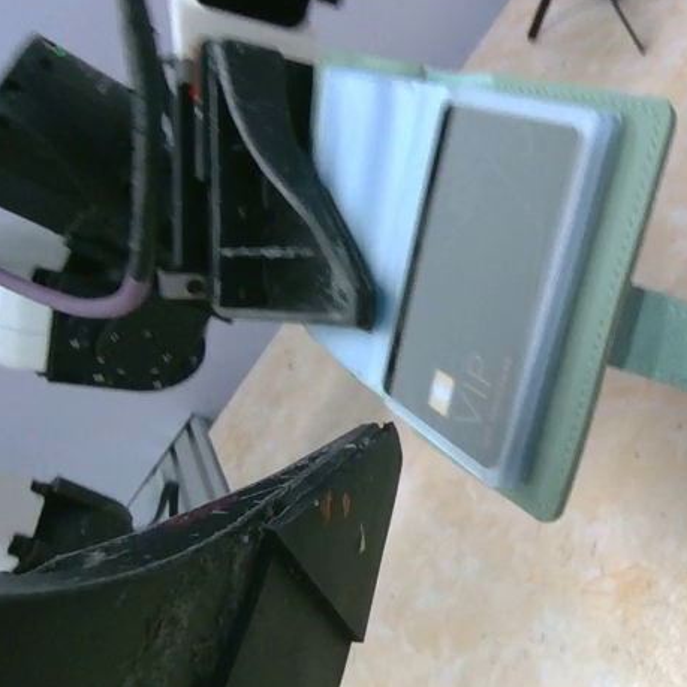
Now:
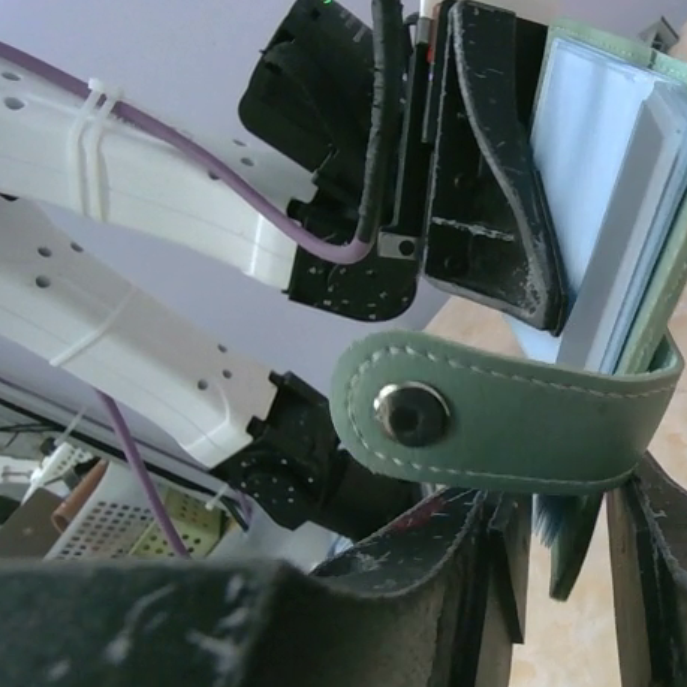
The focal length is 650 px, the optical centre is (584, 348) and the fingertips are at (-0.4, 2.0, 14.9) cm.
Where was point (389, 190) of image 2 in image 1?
[165, 229]
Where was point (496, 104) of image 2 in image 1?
[273, 132]
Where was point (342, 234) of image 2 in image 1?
[108, 292]
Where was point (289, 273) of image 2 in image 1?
[45, 352]
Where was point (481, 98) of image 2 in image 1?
[257, 127]
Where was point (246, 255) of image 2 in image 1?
out of view
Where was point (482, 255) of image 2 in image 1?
[280, 279]
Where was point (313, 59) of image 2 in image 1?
[51, 108]
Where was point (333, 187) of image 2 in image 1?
[90, 248]
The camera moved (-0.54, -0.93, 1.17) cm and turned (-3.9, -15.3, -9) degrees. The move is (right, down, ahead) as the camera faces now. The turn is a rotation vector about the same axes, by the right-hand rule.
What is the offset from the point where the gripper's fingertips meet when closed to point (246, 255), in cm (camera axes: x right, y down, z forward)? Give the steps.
Same point in image 1: out of view, so can't triangulate
Depth ≈ 33.6 cm
Right of the camera ≈ -17.6 cm
Down from the camera ≈ -4.9 cm
From the fingertips = (right, down, depth) - fingertips = (-17.6, -4.9, 33.6) - (-0.4, 2.0, 14.9) = (-17.2, -6.9, 18.7) cm
Would the fingertips close on that exact spot? no
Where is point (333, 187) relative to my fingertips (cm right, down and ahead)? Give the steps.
Same point in image 1: (90, 248)
Lens distortion: too large to triangulate
Depth ≈ 32.0 cm
Right of the camera ≈ -12.5 cm
Down from the camera ≈ -8.0 cm
From the fingertips = (right, down, depth) - fingertips = (-12.5, -8.0, 32.0) - (-0.4, 2.0, 14.9) = (-12.1, -10.0, 17.1) cm
Would the fingertips close on that exact spot? no
